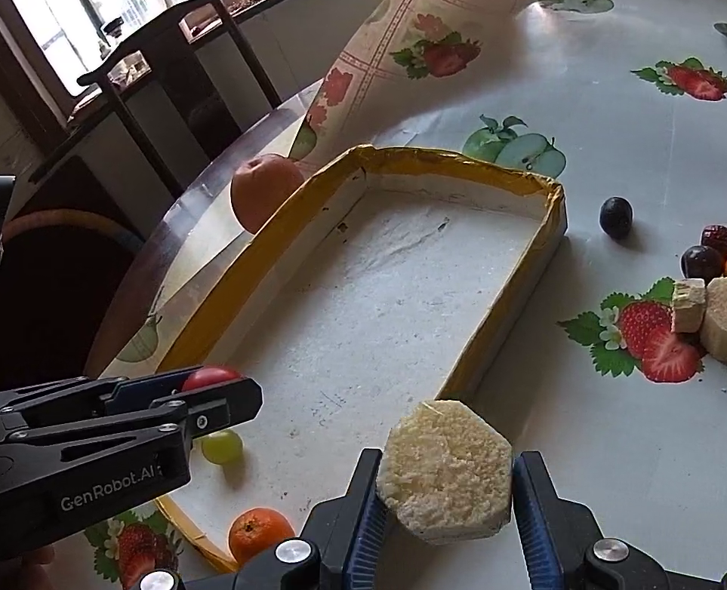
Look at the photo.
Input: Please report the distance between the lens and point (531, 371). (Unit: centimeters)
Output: Approximately 24.1 centimeters.
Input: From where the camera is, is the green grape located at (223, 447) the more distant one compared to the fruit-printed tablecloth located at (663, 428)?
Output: yes
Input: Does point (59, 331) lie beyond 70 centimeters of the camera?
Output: yes
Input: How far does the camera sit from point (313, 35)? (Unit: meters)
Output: 1.241 meters, roughly.
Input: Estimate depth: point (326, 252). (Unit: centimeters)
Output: Around 36.9 centimeters.
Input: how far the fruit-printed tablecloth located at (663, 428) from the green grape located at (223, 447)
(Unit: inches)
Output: The distance is about 9.8 inches.
